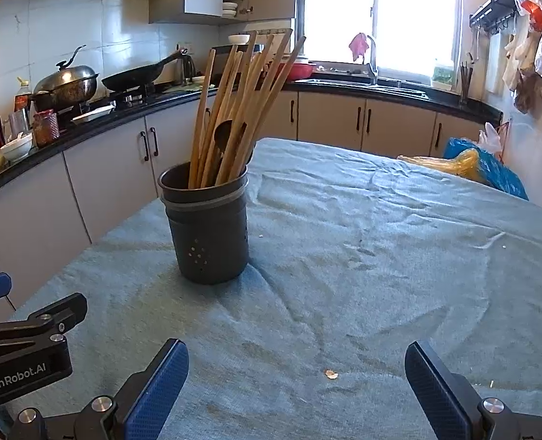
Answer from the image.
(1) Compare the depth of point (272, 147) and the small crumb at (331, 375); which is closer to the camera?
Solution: the small crumb at (331, 375)
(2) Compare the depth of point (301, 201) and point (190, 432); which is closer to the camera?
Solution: point (190, 432)
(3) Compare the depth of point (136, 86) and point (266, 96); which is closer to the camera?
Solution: point (266, 96)
